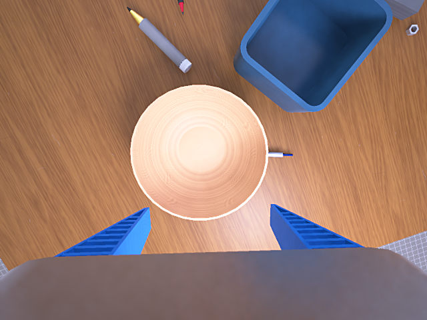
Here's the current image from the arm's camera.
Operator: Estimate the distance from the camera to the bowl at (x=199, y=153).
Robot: Estimated at 37.4 cm.
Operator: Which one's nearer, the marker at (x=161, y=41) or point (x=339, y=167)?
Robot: Closer: the marker at (x=161, y=41)
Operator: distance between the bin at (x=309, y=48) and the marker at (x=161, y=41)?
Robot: Around 22.4 cm, point to point.
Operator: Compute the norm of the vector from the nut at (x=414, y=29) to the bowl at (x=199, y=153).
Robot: My estimate is 38.3 cm.
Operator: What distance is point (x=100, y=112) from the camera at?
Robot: I'd estimate 36.2 cm.
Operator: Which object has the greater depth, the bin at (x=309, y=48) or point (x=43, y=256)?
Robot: It's point (x=43, y=256).
